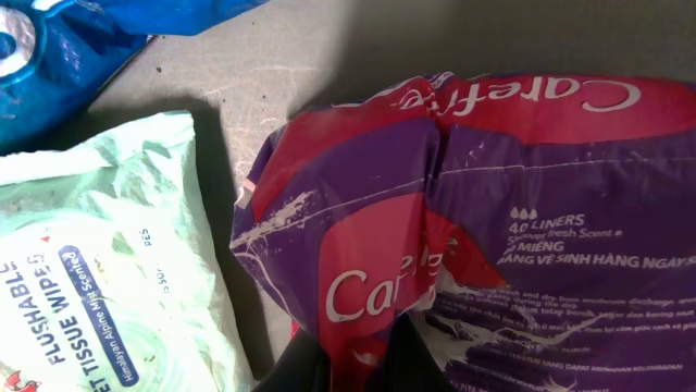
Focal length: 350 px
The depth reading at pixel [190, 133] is 0.100 metres.
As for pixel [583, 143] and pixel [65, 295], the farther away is pixel [65, 295].
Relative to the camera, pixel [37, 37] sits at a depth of 0.079 metres.
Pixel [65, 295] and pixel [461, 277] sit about 0.102 metres from each other.
